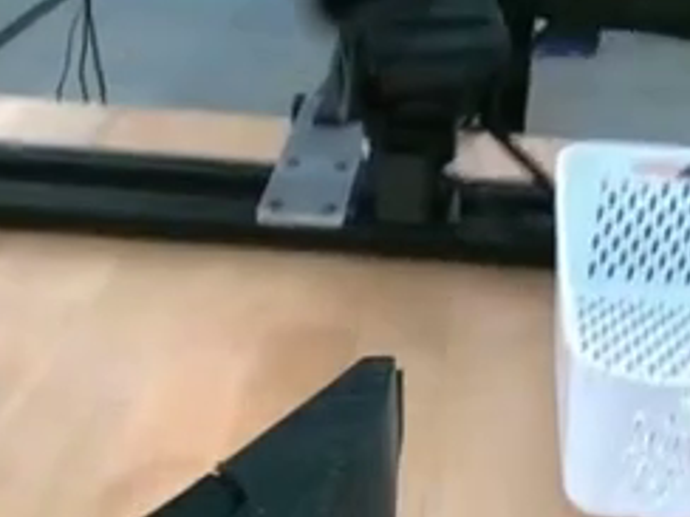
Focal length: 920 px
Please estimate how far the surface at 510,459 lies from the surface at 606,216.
15.5 cm
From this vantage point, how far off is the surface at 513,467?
39.4 cm
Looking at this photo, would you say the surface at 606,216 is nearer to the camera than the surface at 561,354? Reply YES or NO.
NO
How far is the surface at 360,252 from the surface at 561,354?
17.2 cm
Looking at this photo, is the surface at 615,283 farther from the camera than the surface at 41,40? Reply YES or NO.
NO
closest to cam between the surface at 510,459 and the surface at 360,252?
The surface at 510,459
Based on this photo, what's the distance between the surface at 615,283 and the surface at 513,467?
15.1 cm
